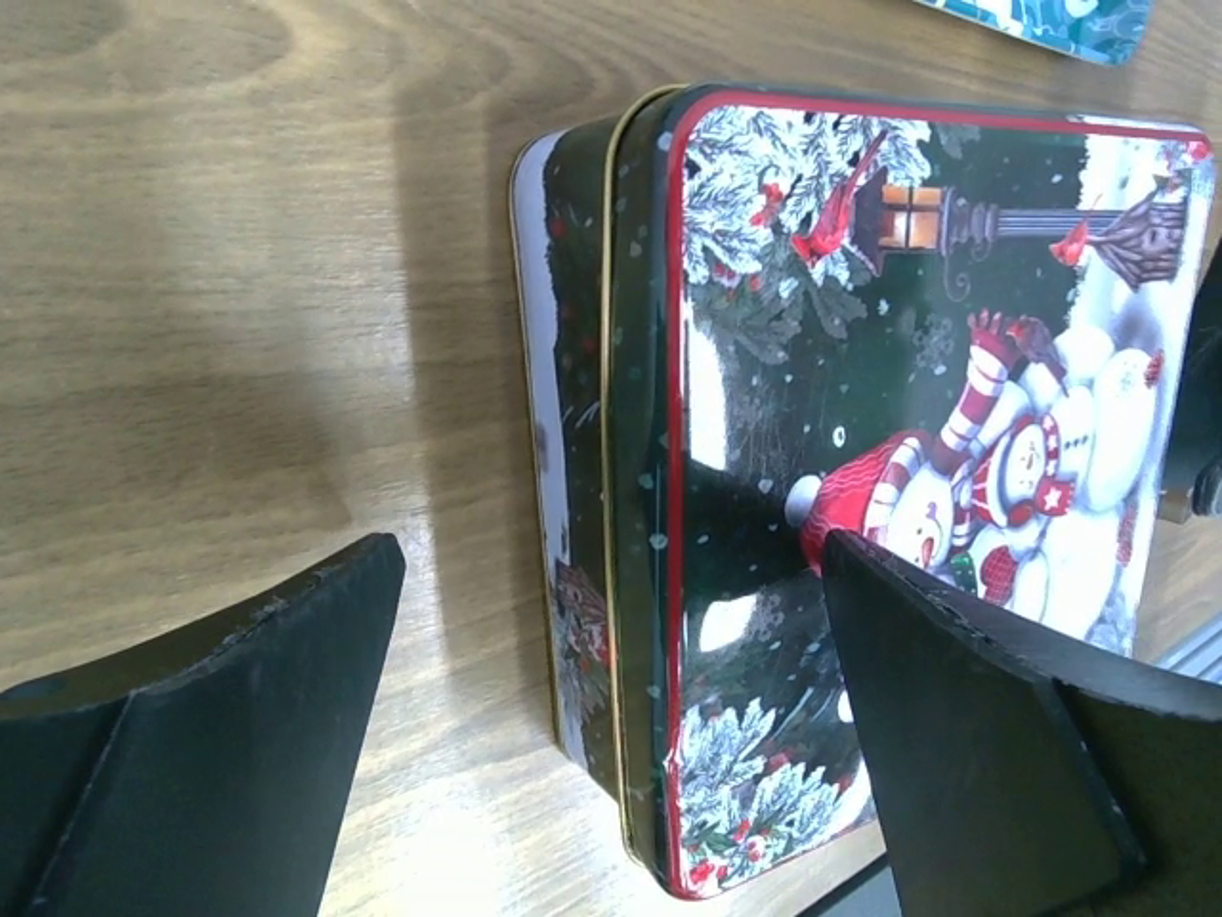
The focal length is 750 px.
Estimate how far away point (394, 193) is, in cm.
15.5
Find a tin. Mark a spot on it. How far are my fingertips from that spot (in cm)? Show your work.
Where the fingertips would meet: pixel (608, 553), depth ≈ 14.9 cm
Tin: pixel (816, 314), depth ≈ 12.7 cm
Forward = object depth - fingertip depth = 12.7 - 14.9 = -2.2 cm
Right of the fingertips ≈ 3.6 cm
Down from the fingertips ≈ -4.3 cm
Straight-line distance = √(forward² + right² + down²) = √((-2.2)² + 3.6² + (-4.3)²) = 6.0 cm
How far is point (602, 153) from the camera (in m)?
0.12
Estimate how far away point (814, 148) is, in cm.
11.8
